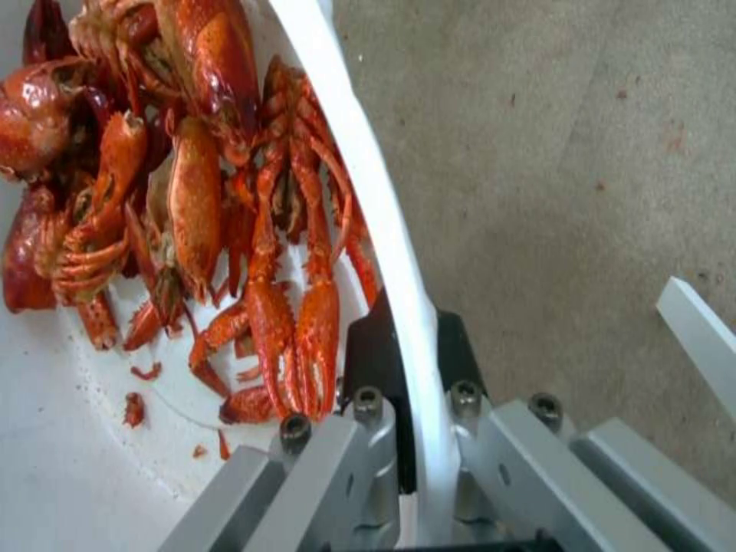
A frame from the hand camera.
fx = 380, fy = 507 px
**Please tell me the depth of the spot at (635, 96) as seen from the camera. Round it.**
0.62 metres

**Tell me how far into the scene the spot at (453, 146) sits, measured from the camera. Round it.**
0.70 metres

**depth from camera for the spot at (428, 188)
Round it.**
0.72 metres

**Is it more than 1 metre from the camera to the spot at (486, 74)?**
no

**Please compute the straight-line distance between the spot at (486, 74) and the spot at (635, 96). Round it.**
0.24 metres

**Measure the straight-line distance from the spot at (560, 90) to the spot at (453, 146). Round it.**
0.19 metres

